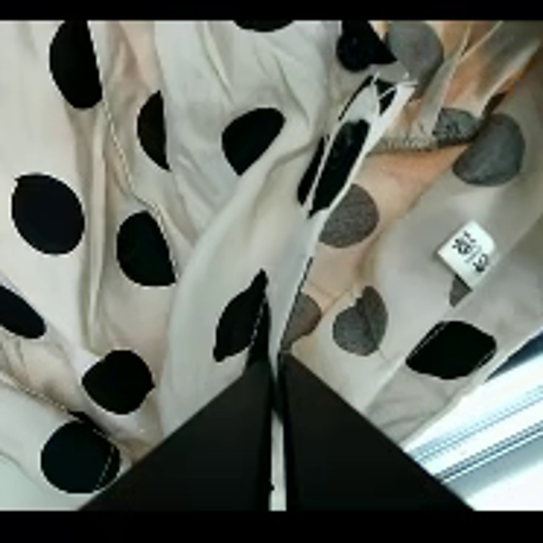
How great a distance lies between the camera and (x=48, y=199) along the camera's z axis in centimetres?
24.1

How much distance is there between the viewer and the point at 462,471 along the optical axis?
1.047ft

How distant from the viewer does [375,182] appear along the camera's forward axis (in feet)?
0.85

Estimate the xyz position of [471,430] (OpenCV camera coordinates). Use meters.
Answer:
(0.089, 0.071, 0.314)

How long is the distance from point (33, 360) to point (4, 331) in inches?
0.61

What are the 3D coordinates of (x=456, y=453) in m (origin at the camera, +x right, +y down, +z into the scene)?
(0.084, 0.083, 0.318)

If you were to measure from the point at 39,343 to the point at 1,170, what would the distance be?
0.07 m

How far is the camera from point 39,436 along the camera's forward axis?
256 mm

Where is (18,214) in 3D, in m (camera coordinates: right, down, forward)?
(-0.088, -0.020, 0.242)

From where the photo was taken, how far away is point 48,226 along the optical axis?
0.24 meters

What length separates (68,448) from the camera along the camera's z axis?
0.26 meters

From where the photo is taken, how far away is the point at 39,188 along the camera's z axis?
9.42 inches

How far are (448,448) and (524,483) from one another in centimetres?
3.9

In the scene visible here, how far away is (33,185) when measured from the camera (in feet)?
0.78

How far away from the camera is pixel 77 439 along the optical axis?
258 mm
